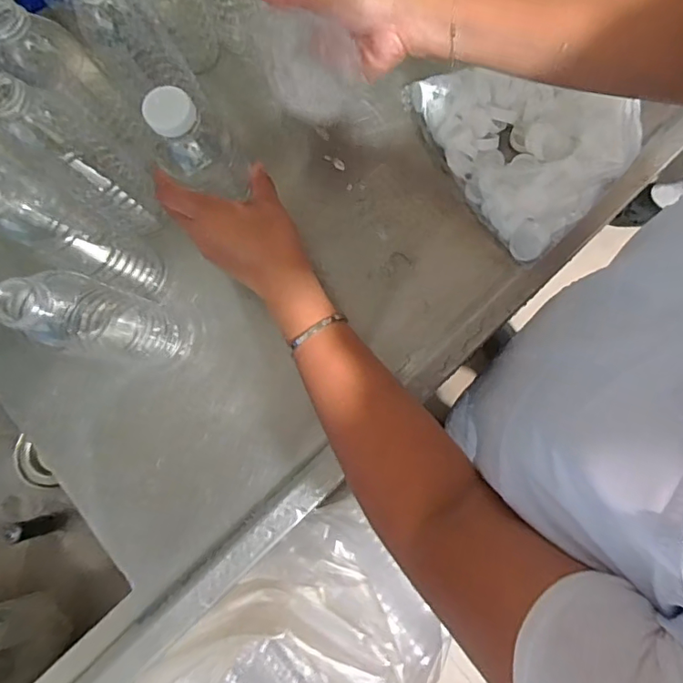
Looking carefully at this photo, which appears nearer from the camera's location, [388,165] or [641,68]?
[641,68]

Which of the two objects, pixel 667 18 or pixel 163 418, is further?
pixel 163 418

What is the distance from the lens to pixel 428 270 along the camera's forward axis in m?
0.51

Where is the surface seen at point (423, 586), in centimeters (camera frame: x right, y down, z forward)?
(5.1, 14.8, 32.5)

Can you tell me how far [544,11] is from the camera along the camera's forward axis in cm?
33.7

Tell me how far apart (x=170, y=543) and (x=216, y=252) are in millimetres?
266

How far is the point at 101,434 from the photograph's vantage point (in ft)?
1.65

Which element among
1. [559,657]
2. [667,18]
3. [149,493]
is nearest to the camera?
[559,657]

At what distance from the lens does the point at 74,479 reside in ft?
1.66

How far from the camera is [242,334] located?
518 mm

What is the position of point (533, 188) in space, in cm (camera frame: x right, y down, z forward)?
(18.4, -14.7, 46.2)

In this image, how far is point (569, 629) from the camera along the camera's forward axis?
0.21 meters

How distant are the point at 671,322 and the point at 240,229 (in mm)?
296

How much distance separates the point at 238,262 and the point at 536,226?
0.928 feet

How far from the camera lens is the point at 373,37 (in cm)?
39.2

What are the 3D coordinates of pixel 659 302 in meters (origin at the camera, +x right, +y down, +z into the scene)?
(0.160, -0.020, 0.243)

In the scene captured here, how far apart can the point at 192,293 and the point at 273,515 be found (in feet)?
0.74

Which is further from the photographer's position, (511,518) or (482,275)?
(482,275)

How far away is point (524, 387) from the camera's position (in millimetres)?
325

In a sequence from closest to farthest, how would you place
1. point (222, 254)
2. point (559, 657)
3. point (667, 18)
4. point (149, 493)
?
point (559, 657) → point (667, 18) → point (222, 254) → point (149, 493)

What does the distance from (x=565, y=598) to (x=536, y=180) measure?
366 millimetres

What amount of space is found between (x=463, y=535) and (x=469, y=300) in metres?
0.24

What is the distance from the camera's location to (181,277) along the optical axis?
528 mm
